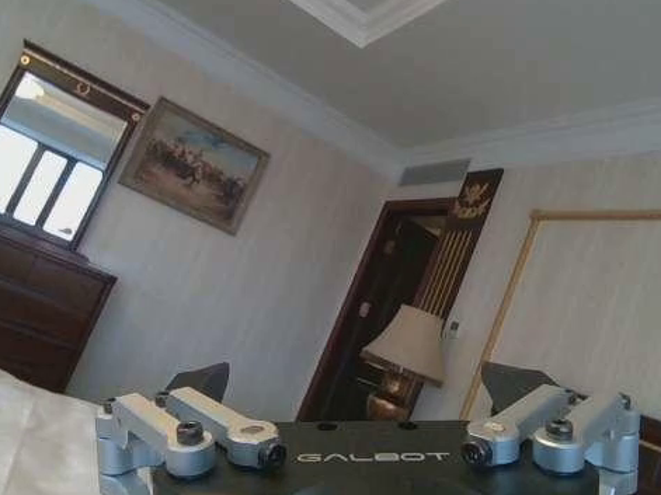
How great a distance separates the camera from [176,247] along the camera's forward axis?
3.513 metres

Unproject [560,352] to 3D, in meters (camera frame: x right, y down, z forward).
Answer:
(0.956, 0.438, 2.295)

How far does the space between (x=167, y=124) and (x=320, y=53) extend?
1.054 metres

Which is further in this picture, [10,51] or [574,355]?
[10,51]

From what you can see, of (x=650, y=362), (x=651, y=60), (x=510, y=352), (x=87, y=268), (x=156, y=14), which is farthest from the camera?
(x=156, y=14)

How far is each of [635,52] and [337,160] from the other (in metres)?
2.150

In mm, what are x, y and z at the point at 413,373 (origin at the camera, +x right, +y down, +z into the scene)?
(397, 606, 2652)

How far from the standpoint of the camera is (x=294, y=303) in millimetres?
3878

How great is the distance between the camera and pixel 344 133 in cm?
394.9

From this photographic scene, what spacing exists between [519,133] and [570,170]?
0.495m

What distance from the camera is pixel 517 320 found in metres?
2.571

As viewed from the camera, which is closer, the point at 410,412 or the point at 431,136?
the point at 410,412

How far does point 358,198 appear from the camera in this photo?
160.54 inches

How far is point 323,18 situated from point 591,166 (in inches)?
59.07

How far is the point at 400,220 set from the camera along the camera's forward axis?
158.78 inches

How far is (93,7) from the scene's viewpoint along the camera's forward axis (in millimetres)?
3235

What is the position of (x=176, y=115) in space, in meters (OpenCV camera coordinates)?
(-0.970, -0.829, 3.468)

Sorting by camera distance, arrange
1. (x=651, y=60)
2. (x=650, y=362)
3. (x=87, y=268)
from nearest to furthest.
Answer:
(x=650, y=362), (x=651, y=60), (x=87, y=268)

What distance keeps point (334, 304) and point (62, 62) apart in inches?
91.46

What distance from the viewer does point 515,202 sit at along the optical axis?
9.629 feet

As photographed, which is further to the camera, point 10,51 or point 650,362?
point 10,51

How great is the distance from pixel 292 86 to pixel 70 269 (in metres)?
1.822

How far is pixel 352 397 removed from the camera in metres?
3.784
